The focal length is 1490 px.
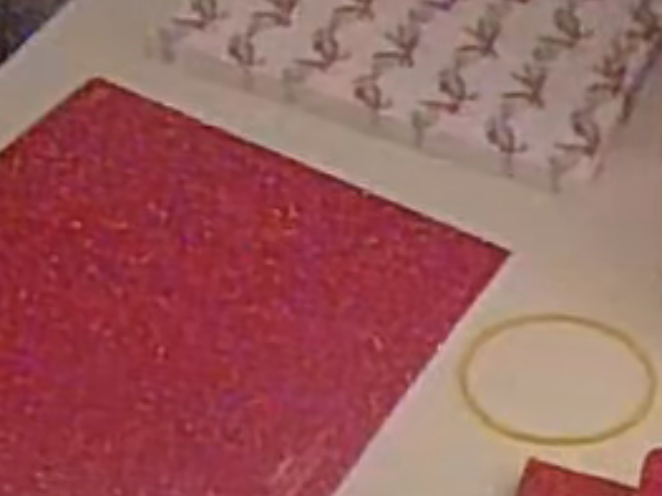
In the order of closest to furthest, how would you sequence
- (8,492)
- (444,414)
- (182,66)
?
(8,492), (444,414), (182,66)

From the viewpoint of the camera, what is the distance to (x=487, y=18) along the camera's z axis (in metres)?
0.61

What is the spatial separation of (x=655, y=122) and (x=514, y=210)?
0.265 feet

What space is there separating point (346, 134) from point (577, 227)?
0.09 meters

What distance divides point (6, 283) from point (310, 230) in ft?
0.35

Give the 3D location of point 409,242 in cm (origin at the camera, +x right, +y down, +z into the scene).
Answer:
(2.6, -0.2, 50.5)

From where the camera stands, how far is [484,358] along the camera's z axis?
1.533 feet

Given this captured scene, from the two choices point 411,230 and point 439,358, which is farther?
point 411,230

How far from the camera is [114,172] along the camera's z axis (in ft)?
1.67

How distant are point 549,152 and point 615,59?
2.81 inches

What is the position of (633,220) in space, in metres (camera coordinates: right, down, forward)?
(0.105, -0.009, 0.528)

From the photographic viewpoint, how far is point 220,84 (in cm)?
55.7

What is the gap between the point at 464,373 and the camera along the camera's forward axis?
1.516ft

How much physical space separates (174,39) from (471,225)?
0.472 ft

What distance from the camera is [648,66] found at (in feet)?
1.96

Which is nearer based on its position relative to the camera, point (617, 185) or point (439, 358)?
point (439, 358)

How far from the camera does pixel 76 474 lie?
416mm

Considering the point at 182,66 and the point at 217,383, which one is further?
the point at 182,66

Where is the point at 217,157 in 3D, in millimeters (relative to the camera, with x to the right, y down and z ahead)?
(-40, -32, 525)

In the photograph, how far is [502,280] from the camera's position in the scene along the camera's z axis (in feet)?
1.63

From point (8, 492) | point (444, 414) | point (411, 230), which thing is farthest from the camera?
point (411, 230)

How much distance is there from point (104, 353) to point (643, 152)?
0.23 meters

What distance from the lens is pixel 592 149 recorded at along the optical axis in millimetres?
556
